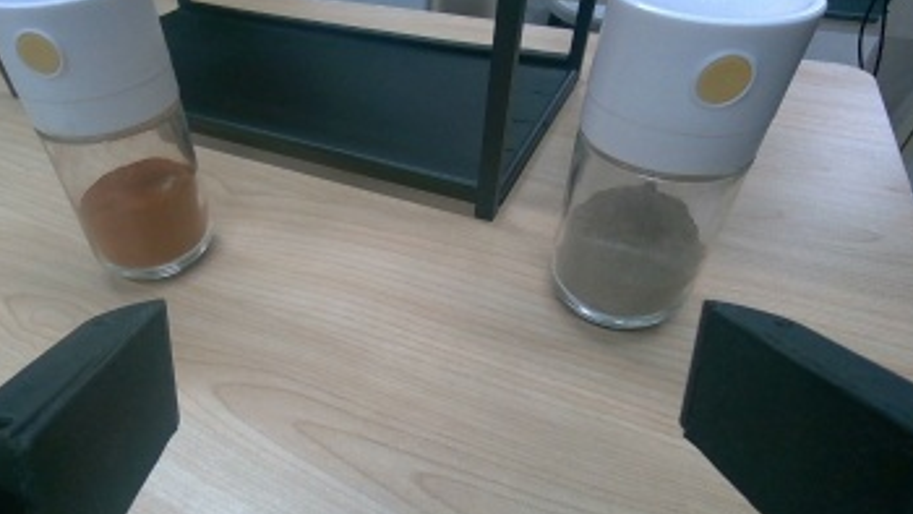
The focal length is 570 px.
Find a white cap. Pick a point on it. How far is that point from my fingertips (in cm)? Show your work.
Where the fingertips would meet: at (422, 318), depth ≈ 11.2 cm
White cap: at (71, 19), depth ≈ 17.6 cm
Ahead = object depth − fingertip depth = 17.6 − 11.2 = 6.4 cm
Right of the fingertips ≈ -10.4 cm
Down from the fingertips ≈ -8.9 cm
Distance = √(ahead² + right² + down²) = √(6.4² + (-10.4)² + (-8.9)²) = 15.1 cm
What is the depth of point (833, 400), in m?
0.067
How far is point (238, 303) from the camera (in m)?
0.247
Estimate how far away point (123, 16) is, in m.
0.186
